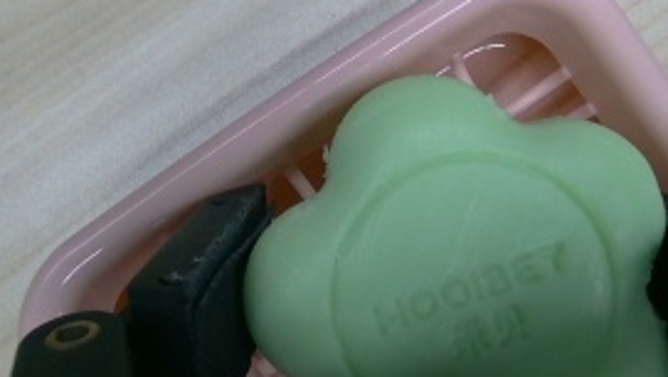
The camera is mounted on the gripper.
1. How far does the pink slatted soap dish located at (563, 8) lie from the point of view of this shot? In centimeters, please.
9.2 centimeters
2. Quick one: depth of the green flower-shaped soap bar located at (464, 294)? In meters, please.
0.069 meters
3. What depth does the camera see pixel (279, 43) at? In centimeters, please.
12.7 centimeters
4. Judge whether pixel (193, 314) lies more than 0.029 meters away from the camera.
yes
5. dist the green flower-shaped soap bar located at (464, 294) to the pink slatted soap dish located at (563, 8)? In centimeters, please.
5.7 centimeters
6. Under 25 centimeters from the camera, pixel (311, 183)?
yes
